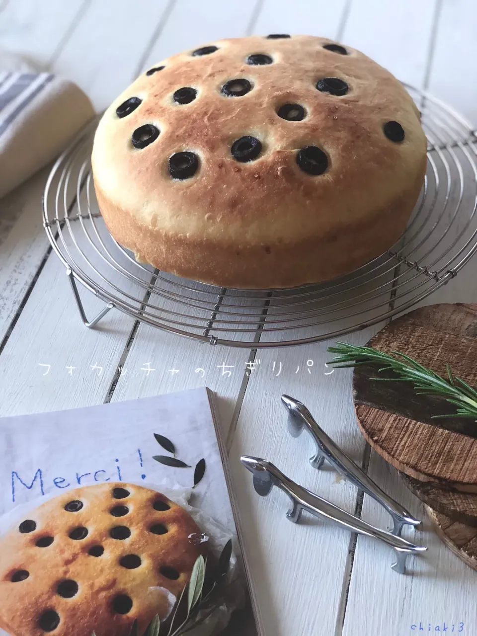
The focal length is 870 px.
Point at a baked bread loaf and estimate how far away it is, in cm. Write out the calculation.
Location: (259, 162)
Endpoints: (94, 175), (425, 149)
Span in the image = sqrt((425 - 94)**2 + (175 - 149)**2) = 332 px
Physical span ~ 17.3 cm
Depth = focal length * physical span / span in the image = 870 * 17.3 / 332 = 45.3 cm
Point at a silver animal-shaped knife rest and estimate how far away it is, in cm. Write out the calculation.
Location: (323, 509)
Endpoints: (240, 460), (417, 553)
Span in the image = sqrt((417 - 240)**2 + (553 - 460)**2) = 200 px
Physical span ~ 9.3 cm
Depth = focal length * physical span / span in the image = 870 * 9.3 / 200 = 40.5 cm
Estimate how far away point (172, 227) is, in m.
0.442
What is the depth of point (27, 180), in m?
0.570
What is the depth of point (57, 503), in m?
0.418
